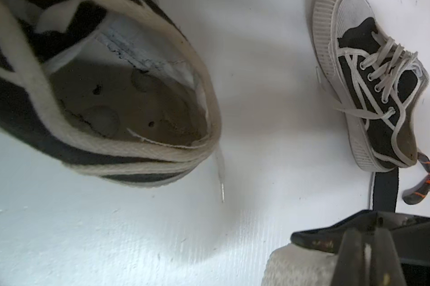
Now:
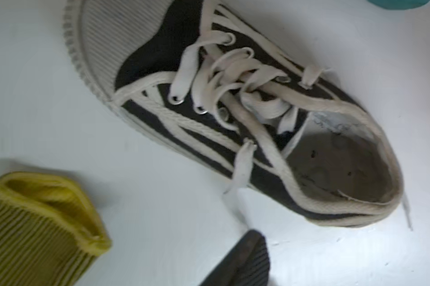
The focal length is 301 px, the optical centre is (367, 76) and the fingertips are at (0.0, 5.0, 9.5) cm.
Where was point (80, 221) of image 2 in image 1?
out of view
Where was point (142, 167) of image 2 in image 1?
out of view
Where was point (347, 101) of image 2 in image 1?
[164, 18]
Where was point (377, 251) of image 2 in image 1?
[173, 226]
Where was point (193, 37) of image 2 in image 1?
out of view
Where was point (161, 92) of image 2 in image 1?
out of view
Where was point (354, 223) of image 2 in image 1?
[144, 171]
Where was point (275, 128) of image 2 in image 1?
[32, 24]
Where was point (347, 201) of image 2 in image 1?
[139, 142]
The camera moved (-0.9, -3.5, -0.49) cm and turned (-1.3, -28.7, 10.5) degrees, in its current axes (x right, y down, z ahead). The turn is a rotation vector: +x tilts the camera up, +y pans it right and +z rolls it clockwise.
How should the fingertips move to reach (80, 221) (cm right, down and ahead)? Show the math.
Same point in image 1: out of view, so can't triangulate
Depth ≈ 17.8 cm
Right of the camera ≈ -17.0 cm
Down from the camera ≈ 8.1 cm
From the fingertips = (right, down, depth) - fingertips = (-17.0, 8.1, 17.8) - (0.0, 5.0, 9.5) = (-17.0, 3.1, 8.3) cm
Would the fingertips close on that exact spot? no
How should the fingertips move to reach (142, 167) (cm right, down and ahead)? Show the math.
Same point in image 1: out of view, so can't triangulate
Depth ≈ 20.4 cm
Right of the camera ≈ -15.3 cm
Down from the camera ≈ 5.8 cm
From the fingertips = (right, down, depth) - fingertips = (-15.3, 5.8, 20.4) - (0.0, 5.0, 9.5) = (-15.3, 0.8, 10.9) cm
Would the fingertips close on that exact spot? no
